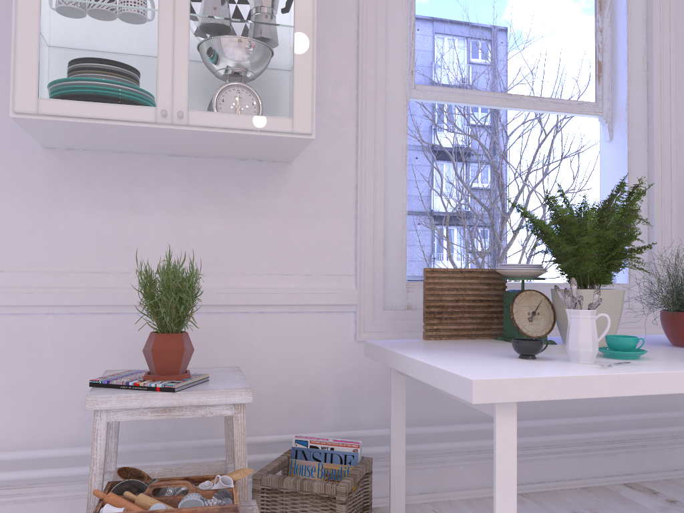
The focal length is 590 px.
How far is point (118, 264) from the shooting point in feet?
6.50

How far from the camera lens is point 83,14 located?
5.26 feet

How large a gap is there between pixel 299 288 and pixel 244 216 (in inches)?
12.7

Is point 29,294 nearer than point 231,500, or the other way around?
point 231,500

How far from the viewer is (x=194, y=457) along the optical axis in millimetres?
2027

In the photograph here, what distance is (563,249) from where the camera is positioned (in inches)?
69.8

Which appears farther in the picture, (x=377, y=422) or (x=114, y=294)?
(x=377, y=422)

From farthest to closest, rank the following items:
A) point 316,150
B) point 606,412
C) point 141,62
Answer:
point 606,412, point 316,150, point 141,62

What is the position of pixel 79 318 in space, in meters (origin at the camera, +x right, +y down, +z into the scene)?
(-0.86, 0.21, 1.95)

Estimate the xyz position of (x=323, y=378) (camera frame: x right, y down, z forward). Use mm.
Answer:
(-67, 443, 2153)

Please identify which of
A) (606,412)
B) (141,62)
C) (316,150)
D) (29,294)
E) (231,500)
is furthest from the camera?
(606,412)

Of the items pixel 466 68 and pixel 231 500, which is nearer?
pixel 231 500

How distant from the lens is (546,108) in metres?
2.58

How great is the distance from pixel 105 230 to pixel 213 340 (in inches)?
20.4

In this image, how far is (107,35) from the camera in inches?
63.8

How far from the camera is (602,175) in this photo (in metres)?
2.72

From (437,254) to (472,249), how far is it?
63.0 inches

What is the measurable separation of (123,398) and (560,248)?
128 cm

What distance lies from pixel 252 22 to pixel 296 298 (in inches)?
36.4

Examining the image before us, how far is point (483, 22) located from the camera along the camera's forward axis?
2.53m

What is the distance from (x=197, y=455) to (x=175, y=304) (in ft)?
2.48

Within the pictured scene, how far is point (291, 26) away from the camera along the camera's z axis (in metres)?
1.75

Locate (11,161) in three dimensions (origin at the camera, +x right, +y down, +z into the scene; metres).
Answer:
(-1.06, -0.31, 1.91)
